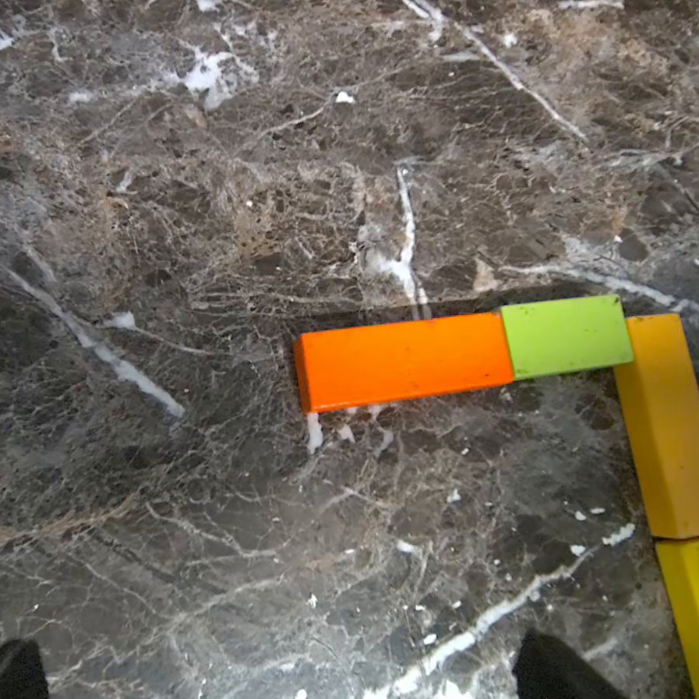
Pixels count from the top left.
With the gripper opened to 1 cm, will the shorter green block fit between the fingers? No
What's the depth of the orange bar at (375, 365) in this frame? Roughly 20.8 cm
Work out how far the shorter green block is from the camera's viewpoint. Roughly 22.7 cm
